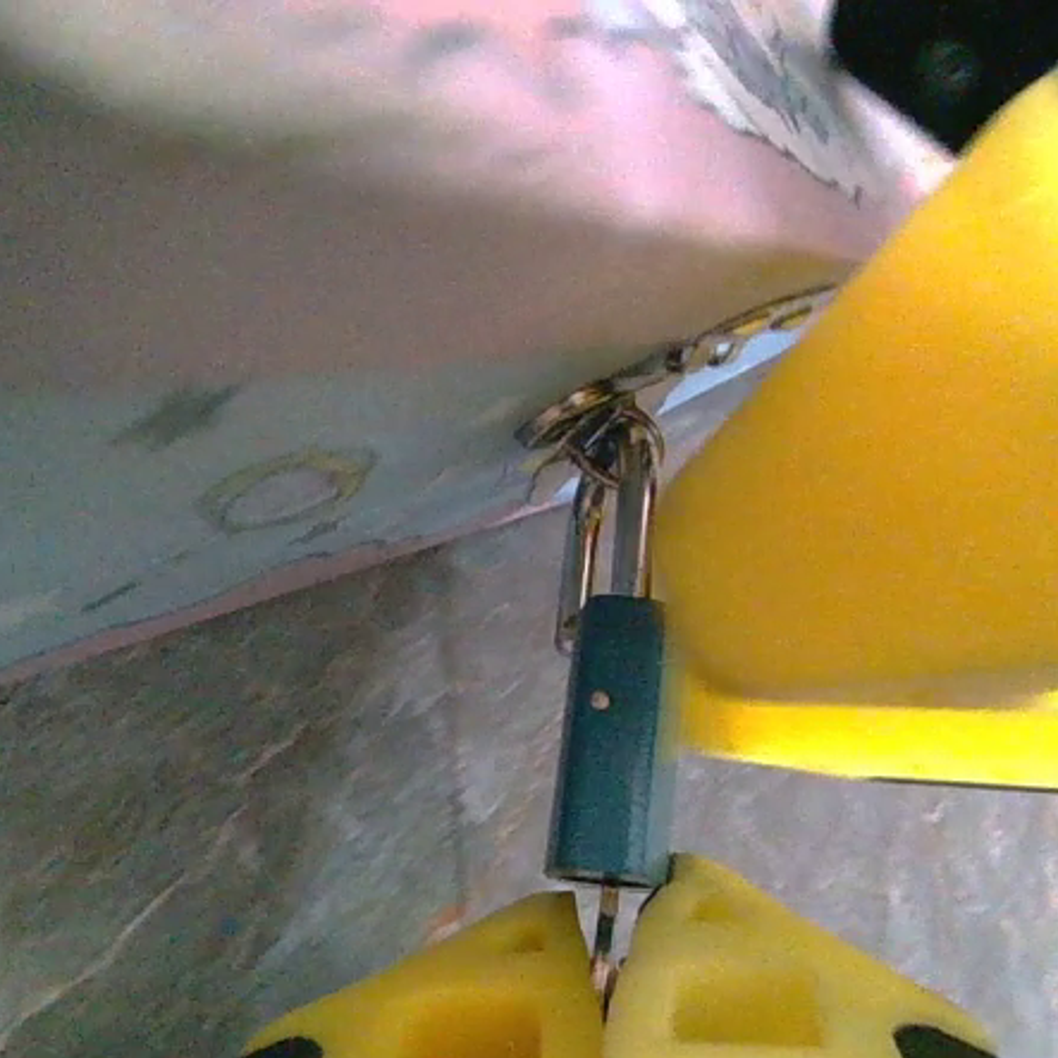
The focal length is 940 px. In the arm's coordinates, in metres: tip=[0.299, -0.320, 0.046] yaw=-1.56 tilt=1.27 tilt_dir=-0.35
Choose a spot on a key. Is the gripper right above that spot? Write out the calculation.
Key: pixel (605, 918)
Going straight down, the gripper lands at: (609, 923)
Error right in the image ≈ -0.008 m
Error up in the image ≈ -0.003 m
Image right, in the arm's axes = (cos(yaw), sin(yaw)) = (cos(-1.56), sin(-1.56)) = (0.011, -1.000)
Image up, in the arm's axes = (-sin(yaw), cos(yaw)) = (1.000, 0.011)
Move = error right × image right + error up × image up = -0.008 × (0.011, -1.000) + (-0.003) × (1.000, 0.011) = (-0.003, 0.008) m
Target = tip + move = (0.299, -0.320) + (-0.003, 0.008) = (0.296, -0.312) m
Length of the move = √((-0.003)² + 0.008²) = 0.009 m
Lined up (within 0.02 m)? 0.009 < 0.02, so yes
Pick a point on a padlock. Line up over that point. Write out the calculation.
Padlock: pixel (614, 748)
Going straight down, the gripper lands at: (609, 923)
Error right in the image ≈ -0.015 m
Error up in the image ≈ 0.008 m
Image right, in the arm's axes = (cos(yaw), sin(yaw)) = (cos(-1.56), sin(-1.56)) = (0.011, -1.000)
Image up, in the arm's axes = (-sin(yaw), cos(yaw)) = (1.000, 0.011)
Move = error right × image right + error up × image up = -0.015 × (0.011, -1.000) + 0.008 × (1.000, 0.011) = (0.008, 0.015) m
Target = tip + move = (0.299, -0.320) + (0.008, 0.015) = (0.307, -0.305) m
Length of the move = √(0.008² + 0.015²) = 0.017 m
Lined up before moving (within 0.02 m)? 0.017 < 0.02, so yes
